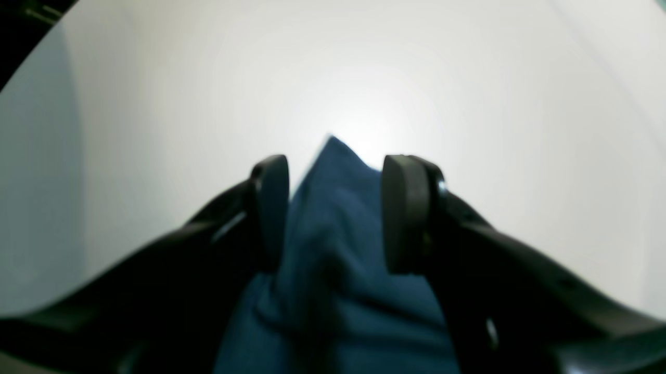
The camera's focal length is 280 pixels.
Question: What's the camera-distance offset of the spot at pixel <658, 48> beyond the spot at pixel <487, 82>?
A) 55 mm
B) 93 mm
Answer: A

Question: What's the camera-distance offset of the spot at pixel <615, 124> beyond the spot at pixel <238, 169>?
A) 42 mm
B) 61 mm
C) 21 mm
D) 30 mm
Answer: B

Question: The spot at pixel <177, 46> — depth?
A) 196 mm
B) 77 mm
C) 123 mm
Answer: A

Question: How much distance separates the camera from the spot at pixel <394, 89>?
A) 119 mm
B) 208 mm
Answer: B

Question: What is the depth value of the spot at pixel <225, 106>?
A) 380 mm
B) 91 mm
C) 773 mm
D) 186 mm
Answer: D

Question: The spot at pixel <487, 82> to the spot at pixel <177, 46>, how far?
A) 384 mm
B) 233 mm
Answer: B

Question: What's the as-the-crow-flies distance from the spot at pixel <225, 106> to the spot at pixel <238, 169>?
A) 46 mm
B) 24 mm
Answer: A

